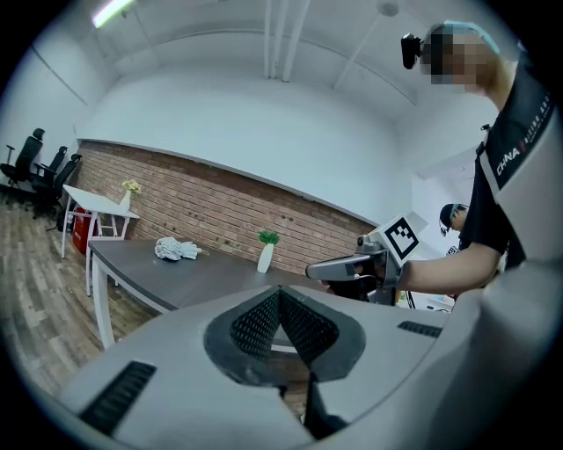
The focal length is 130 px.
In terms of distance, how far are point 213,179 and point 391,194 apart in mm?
1840

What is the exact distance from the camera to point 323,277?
0.637ft

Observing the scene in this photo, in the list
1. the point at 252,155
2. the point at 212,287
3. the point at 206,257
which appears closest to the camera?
the point at 212,287

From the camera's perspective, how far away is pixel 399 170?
1274 millimetres

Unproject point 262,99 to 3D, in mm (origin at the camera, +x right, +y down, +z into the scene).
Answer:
(-188, -1280, 1084)

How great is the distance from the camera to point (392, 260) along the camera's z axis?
0.522ft

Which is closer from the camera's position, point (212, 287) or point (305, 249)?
point (212, 287)

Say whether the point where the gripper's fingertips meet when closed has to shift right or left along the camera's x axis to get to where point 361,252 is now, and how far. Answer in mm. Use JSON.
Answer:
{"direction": "right", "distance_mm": 139}

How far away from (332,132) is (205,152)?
1223 mm

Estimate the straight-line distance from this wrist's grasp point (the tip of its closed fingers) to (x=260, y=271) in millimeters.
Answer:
812

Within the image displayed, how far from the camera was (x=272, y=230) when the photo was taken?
1122mm

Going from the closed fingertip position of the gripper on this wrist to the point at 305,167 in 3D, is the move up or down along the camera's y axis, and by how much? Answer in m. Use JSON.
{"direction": "up", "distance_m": 0.524}

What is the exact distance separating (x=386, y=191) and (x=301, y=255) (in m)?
1.155

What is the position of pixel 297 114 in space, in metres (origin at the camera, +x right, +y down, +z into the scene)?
(0.172, -1.090, 1.120)

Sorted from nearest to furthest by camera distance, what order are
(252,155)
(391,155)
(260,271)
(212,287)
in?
1. (212,287)
2. (260,271)
3. (252,155)
4. (391,155)

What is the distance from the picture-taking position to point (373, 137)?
1250 mm

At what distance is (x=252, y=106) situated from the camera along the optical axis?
1.061 m

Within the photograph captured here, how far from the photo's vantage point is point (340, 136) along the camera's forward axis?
3.833 ft

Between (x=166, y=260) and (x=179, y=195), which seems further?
(x=179, y=195)

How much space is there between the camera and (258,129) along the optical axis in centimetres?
104.6

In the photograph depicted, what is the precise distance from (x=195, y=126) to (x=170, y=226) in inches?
38.05

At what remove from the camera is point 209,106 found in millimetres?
1000

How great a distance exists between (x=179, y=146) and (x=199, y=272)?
3.782 feet

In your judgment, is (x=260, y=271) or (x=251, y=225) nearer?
(x=260, y=271)

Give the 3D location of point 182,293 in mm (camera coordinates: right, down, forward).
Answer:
(-300, 217, 324)

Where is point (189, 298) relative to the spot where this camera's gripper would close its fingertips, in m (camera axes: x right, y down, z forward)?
(-0.278, 0.172, 0.207)

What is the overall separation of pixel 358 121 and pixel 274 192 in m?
1.384
